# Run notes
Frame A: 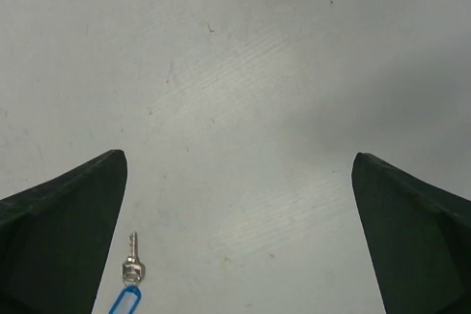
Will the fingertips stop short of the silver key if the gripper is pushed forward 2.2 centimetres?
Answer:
yes
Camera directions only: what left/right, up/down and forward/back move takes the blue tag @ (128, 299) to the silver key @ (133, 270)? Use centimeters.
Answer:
right: 0.7 centimetres / up: 3.3 centimetres / back: 0.5 centimetres
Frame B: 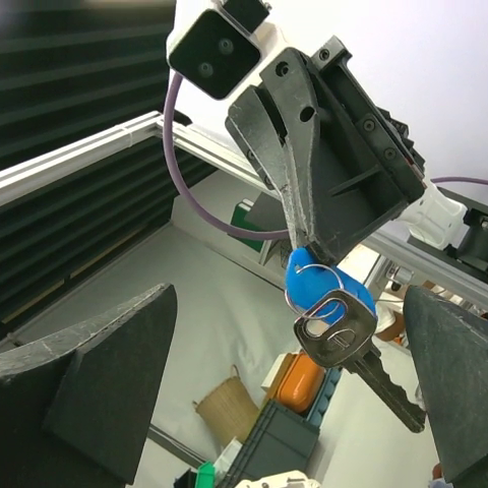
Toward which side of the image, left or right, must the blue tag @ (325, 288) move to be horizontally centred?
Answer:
left
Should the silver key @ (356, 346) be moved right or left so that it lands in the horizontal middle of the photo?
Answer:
left
